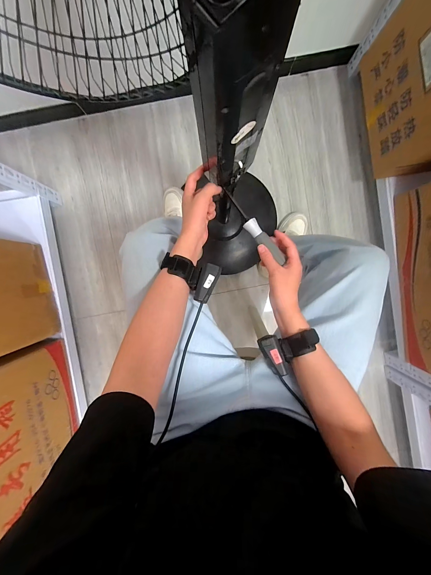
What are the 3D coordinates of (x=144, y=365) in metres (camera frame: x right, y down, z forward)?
(-0.096, 0.105, 0.326)

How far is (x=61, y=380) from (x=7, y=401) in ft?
0.63

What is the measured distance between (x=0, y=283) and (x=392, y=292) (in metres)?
1.24

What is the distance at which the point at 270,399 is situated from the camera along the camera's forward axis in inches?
16.51

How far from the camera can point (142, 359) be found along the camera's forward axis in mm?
328

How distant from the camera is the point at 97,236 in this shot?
0.96 meters

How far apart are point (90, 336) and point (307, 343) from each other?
2.939 feet

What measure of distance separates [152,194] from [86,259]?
36.7 centimetres

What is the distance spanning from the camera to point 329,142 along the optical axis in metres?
0.98

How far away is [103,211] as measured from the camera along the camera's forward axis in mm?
961

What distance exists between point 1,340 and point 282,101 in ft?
4.29

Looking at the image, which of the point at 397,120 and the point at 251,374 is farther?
the point at 397,120

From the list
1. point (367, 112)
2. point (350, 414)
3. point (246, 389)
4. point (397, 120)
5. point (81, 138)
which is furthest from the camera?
point (81, 138)

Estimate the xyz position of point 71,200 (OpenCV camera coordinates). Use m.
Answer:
(-0.572, -0.346, 0.956)

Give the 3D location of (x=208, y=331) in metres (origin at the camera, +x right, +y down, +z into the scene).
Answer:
(-0.013, 0.084, 0.458)

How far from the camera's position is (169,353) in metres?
0.36

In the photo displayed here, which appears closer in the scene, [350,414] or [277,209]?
[350,414]

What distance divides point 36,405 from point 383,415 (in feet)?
4.03

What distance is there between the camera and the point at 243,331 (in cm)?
97.2

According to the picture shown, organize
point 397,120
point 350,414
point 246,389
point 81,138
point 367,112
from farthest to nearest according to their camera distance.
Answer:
point 81,138
point 367,112
point 397,120
point 246,389
point 350,414

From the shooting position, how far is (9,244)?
674 millimetres

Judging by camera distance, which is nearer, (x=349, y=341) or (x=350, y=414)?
(x=350, y=414)

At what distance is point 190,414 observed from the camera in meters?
0.40
